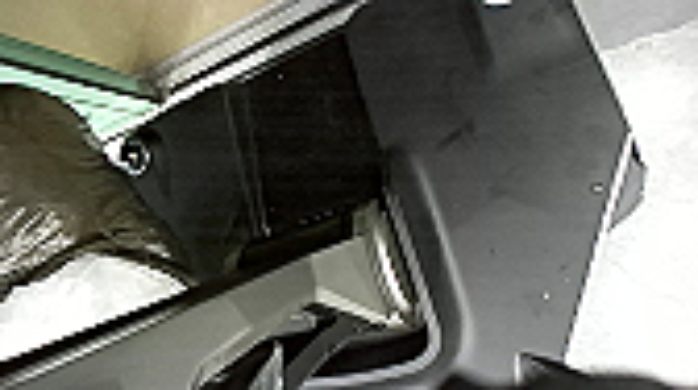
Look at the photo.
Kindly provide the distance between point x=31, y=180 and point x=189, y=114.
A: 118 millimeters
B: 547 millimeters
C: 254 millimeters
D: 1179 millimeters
C: 254 millimeters
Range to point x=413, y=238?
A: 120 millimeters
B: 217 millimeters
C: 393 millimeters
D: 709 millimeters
C: 393 millimeters
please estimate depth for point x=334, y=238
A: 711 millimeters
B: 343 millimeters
B: 343 millimeters
